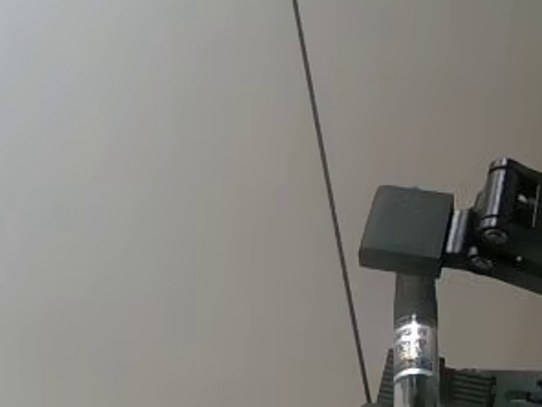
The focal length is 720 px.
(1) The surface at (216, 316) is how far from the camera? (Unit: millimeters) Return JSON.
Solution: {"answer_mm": 451}
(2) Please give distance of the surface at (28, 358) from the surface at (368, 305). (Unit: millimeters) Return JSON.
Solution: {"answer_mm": 234}
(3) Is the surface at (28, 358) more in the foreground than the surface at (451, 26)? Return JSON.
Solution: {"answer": true}
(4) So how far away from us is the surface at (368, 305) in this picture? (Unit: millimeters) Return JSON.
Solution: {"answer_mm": 518}
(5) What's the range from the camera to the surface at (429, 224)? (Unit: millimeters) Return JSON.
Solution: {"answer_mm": 154}
